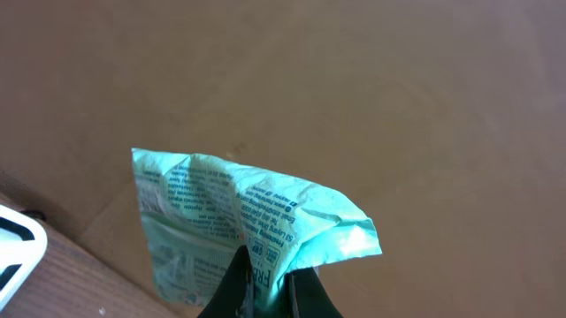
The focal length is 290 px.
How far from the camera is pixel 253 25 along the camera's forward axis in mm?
187

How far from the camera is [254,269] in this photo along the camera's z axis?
0.078 meters

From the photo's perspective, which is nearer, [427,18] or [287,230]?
[287,230]

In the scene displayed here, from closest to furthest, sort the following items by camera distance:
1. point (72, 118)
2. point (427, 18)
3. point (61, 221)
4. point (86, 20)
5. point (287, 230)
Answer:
point (287, 230) < point (427, 18) < point (86, 20) < point (72, 118) < point (61, 221)

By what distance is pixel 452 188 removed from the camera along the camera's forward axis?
23.1 cm

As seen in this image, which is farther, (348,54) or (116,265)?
(116,265)

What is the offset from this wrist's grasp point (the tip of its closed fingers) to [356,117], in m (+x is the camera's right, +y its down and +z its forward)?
(0.055, -0.064, 0.112)

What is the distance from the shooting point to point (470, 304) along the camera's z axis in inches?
11.23

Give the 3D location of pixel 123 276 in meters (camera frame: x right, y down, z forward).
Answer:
(-0.178, 0.135, 0.323)

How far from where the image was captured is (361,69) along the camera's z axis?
0.633 feet

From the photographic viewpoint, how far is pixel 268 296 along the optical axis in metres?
0.075

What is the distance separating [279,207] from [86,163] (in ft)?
0.859

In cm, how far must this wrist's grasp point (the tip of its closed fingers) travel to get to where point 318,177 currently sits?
14.4

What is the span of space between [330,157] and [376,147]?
35mm

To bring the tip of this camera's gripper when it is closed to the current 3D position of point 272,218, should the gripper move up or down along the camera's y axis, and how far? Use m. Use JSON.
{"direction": "up", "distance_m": 0.018}

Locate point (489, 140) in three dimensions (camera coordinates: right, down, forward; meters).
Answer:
(0.155, -0.013, 0.210)

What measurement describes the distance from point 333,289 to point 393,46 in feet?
0.785

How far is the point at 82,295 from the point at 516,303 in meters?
0.433

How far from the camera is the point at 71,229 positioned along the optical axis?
30.9cm

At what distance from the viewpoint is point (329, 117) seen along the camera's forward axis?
0.208 metres

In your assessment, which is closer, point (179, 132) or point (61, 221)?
point (179, 132)

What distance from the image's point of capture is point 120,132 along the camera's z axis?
24.5 cm

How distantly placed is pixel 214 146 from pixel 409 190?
0.533 feet

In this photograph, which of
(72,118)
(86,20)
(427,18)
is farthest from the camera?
(72,118)

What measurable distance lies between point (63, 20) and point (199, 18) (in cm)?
10.8

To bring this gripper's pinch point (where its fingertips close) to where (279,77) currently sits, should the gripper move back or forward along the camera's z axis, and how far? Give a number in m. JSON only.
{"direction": "forward", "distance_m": 0.105}

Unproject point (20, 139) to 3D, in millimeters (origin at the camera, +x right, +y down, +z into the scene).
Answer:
(-247, -18, 270)
